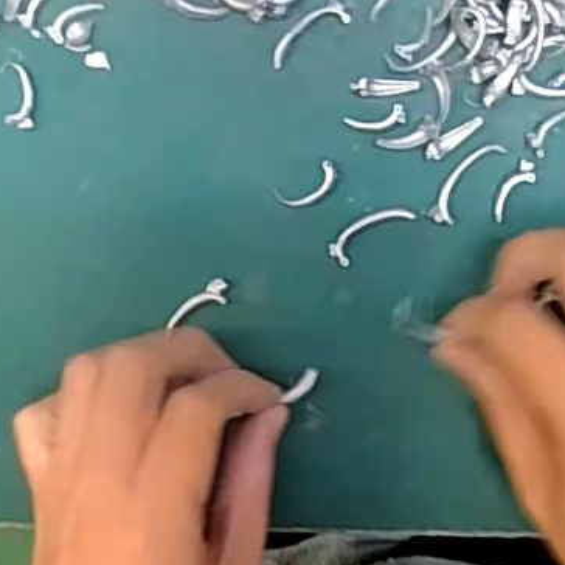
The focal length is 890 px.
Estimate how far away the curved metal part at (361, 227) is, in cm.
29.4
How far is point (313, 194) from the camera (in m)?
0.292
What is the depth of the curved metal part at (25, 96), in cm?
29.2
